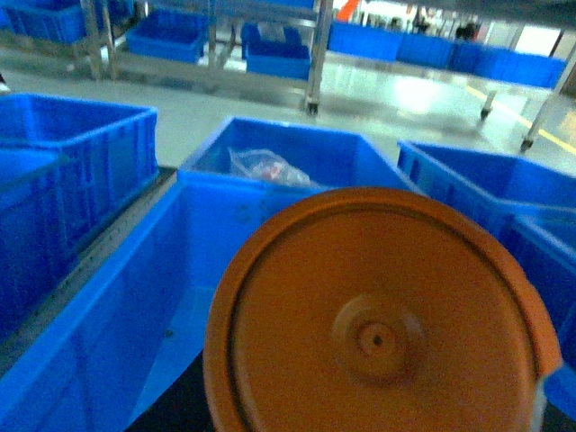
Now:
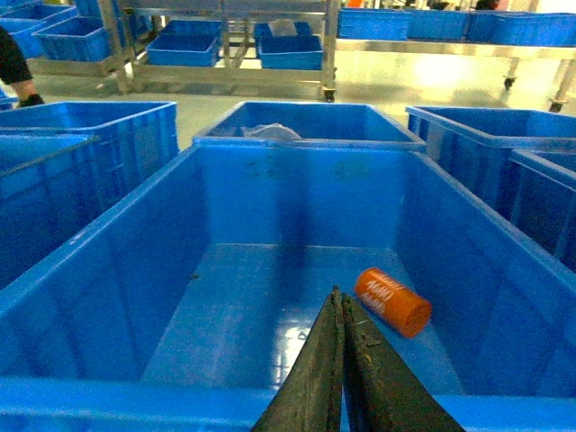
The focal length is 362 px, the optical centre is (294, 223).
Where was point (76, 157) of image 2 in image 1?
[39, 182]
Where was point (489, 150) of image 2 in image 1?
[489, 211]
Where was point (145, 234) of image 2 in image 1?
[120, 314]
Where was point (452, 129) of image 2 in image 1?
[450, 180]
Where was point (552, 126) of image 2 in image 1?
[536, 179]
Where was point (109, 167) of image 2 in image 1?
[76, 185]
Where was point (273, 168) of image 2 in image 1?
[266, 214]
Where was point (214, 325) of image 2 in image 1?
hidden
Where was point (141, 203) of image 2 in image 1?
[119, 279]
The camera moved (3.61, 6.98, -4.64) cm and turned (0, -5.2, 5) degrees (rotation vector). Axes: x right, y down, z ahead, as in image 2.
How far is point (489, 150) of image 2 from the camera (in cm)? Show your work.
In image 1: (489, 211)
Lens distortion: small
Corrected for the turn = (489, 211) rotated by (0, 5.2, -5) degrees = (532, 191)
Disparity in x = 532 - 489 = 43 px
Pixels from centre = 532 - 294 = 238 px
Depth = (focal length · move right - pixels from centre · move ahead) / disparity = (362 · 3.61 - 238 · (-4.64)) / 43 = (1306.82 - (-1104.32)) / 43 = 2411.14 / 43 = 56.1 cm
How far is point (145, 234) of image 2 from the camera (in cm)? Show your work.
In image 1: (120, 314)
Lens distortion: small
Corrected for the turn = (120, 314) rotated by (0, 5.2, -5) degrees = (167, 324)
Disparity in y = 324 - 234 = 90 px
Pixels from centre = 324 - 223 = 101 px
Depth = (focal length · move down - pixels from centre · move ahead) / disparity = (362 · 6.98 - 101 · (-4.64)) / 90 = (2526.76 - (-468.64)) / 90 = 2995.4 / 90 = 33.3 cm
